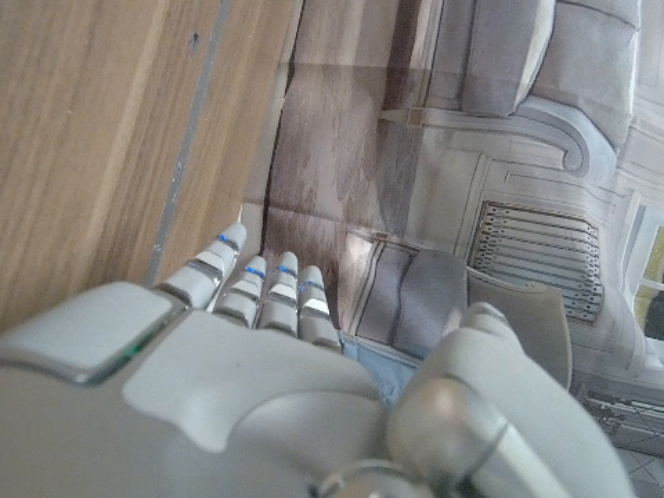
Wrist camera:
Depth-wise, which is further back, the spot at pixel (360, 64) or the spot at pixel (147, 186)?
spot at pixel (360, 64)

How far back from the lens is the spot at pixel (601, 267)? (in mm)
461

How far off is the spot at pixel (305, 121) from whoever took this picture? (in mm)
520

Give me the range from the camera to the spot at pixel (634, 447). (in mm)
483

Depth to the spot at pixel (365, 210), please. (in mm)
530

Say the depth of the spot at pixel (574, 345). (in mm)
469

